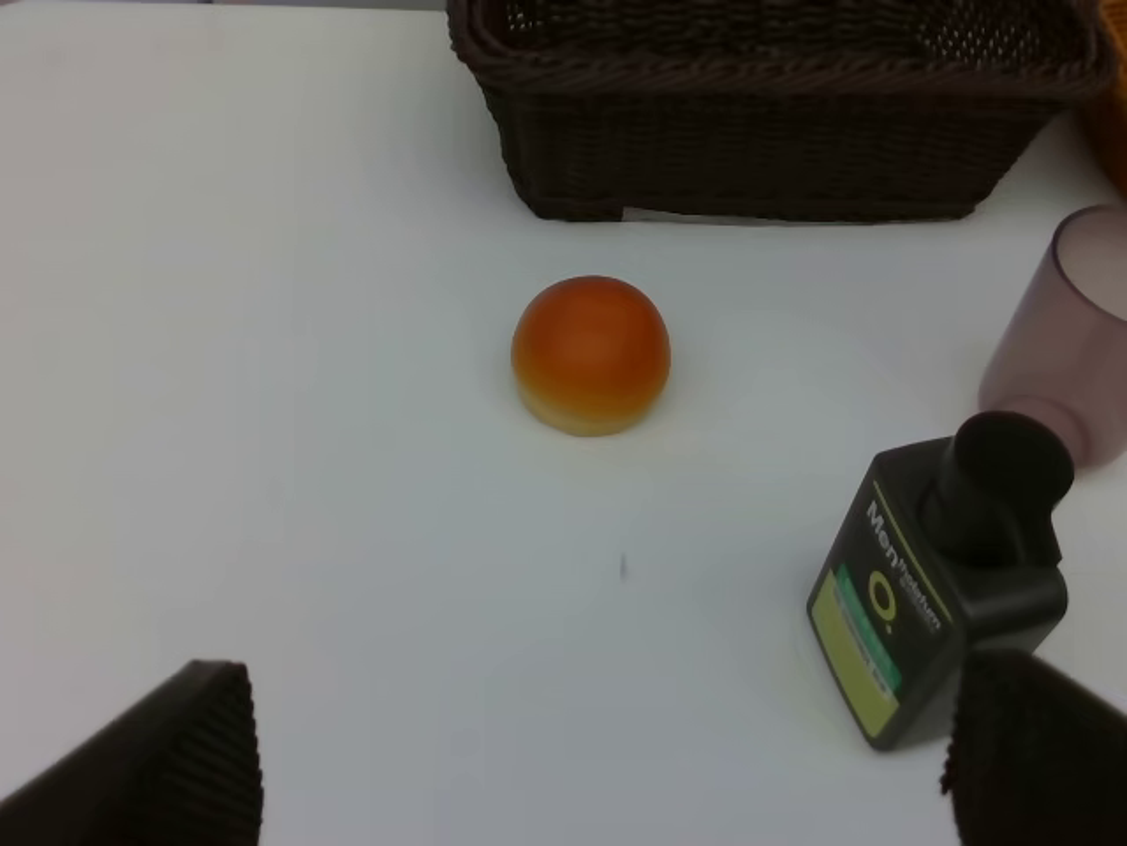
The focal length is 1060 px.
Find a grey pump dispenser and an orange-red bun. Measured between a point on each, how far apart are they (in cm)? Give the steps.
Grey pump dispenser: at (942, 610), depth ~ 30.6 cm
Orange-red bun: at (592, 353), depth ~ 42.1 cm
Gap across the image ~ 12.7 cm
Depth gap = 42.1 - 30.6 = 11.5 cm
Straight-line distance = sqrt(gap across the image**2 + depth gap**2) = sqrt(12.7**2 + 11.5**2) = 17.1 cm
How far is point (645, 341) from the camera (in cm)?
42.8
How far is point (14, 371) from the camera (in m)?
0.46
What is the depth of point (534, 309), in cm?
43.8
